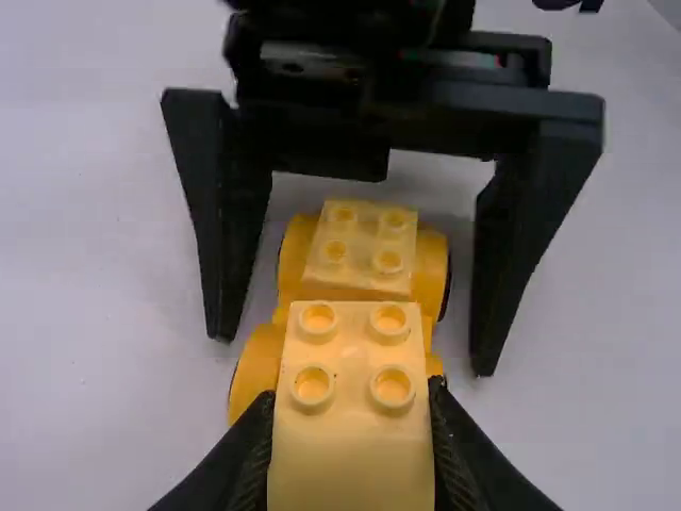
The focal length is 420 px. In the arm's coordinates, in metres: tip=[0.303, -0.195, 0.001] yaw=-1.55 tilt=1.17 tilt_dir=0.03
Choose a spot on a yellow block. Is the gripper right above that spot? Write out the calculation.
Yellow block: at (351, 433)
Where the gripper would land: (351, 410)
Gap right in the picture: about 0.000 m
Gap up in the picture: about -0.009 m
Picture right, in the arm's axes = (cos(yaw), sin(yaw)) = (cos(-1.55), sin(-1.55)) = (0.021, -1.000)
Picture up, in the arm's axes = (-sin(yaw), cos(yaw)) = (1.000, 0.021)
Move = gap right * picture right + gap up * picture up = 0.000 * (0.021, -1.000) + (-0.009) * (1.000, 0.021) = (-0.009, 0.000) m
Goal = tip + move = (0.303, -0.195) + (-0.009, 0.000) = (0.294, -0.195) m
Distance to move = sqrt((-0.009)^2 + 0.000^2) = 0.009 m
Lined up (within 0.02 m)? 0.009 < 0.02, so yes
